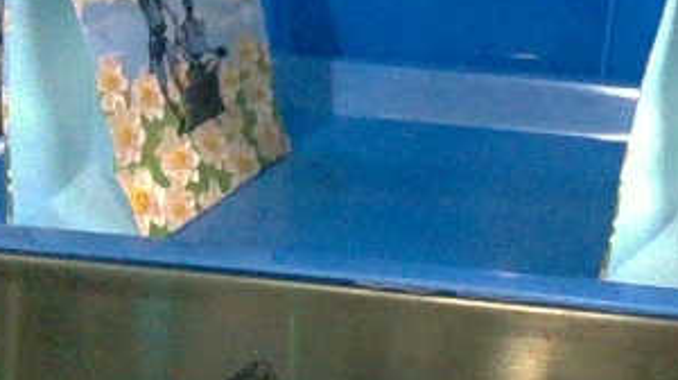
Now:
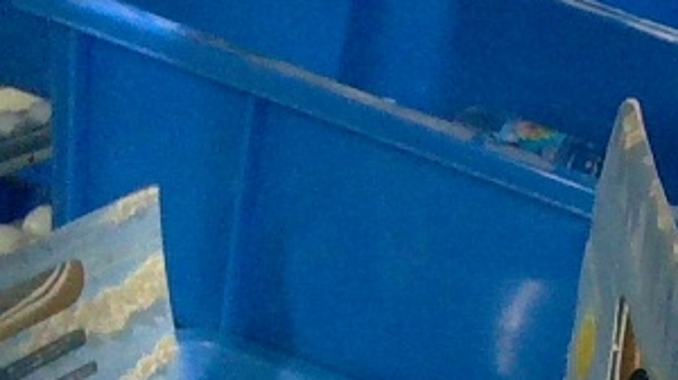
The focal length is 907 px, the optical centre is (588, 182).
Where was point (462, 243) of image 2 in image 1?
out of view
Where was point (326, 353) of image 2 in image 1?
[370, 45]
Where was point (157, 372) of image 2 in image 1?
out of view
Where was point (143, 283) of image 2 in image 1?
out of view
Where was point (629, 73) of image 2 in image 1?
out of view
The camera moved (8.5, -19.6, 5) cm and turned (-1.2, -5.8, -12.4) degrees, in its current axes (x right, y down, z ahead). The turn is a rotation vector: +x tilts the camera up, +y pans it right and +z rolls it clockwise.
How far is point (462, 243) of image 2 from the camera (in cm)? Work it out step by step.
Same point in image 1: out of view, so can't triangulate
Depth by eye ≈ 41.8 cm
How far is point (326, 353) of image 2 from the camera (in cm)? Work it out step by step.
Same point in image 1: (370, 45)
Lens distortion: small
Without the rotation = (370, 45) rotated by (1.2, 5.8, 12.4) degrees = (500, -5)
Shift in y = -5 - 353 = -358 px
Pixels from centre = -5 - 182 = -187 px
Depth = (focal length * move down - pixels from centre * move ahead) / shift = (907 * (-19.6) - (-187) * 5) / (-358) = (-17777.2 - (-935)) / (-358) = -16842.2 / (-358) = 47.0 cm
